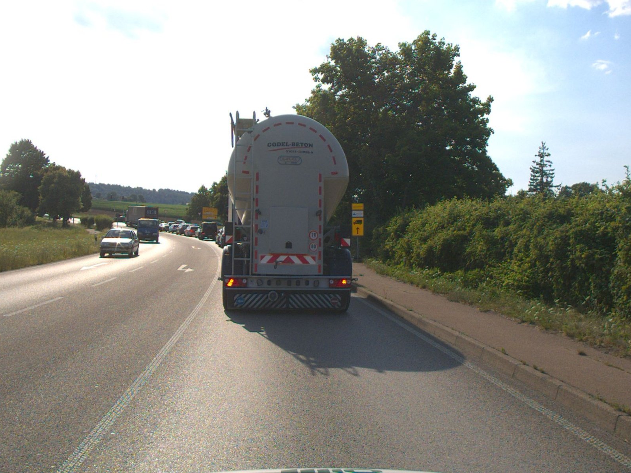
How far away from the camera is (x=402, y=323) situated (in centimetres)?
1131

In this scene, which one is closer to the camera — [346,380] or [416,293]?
[346,380]

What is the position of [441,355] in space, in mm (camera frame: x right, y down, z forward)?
(1617, 1468, 8269)

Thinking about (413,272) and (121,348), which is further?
(413,272)

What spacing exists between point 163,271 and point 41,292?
843 centimetres

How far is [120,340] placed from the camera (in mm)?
8912

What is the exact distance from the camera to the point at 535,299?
1284 cm

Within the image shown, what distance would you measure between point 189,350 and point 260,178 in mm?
4744

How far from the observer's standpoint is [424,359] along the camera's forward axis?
800 cm

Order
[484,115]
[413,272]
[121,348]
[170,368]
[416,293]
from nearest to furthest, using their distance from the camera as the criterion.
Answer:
[170,368], [121,348], [416,293], [413,272], [484,115]

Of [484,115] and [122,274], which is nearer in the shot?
[122,274]

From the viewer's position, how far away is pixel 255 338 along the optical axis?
9279 millimetres

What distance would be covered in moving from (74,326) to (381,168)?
1049 inches

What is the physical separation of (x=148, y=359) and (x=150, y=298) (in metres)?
6.96

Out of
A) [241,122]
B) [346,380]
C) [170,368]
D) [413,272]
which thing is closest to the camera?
[346,380]

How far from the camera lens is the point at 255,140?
12380 mm

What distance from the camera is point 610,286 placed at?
1062 cm

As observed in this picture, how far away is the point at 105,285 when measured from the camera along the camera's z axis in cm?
1746

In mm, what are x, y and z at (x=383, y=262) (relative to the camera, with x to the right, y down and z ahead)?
(2528, 908, 23592)

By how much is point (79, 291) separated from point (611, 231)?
38.5 feet

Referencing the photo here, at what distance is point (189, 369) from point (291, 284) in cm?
502

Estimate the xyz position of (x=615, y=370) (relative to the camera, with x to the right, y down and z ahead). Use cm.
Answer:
(320, 136, 690)

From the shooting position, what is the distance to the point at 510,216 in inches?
655
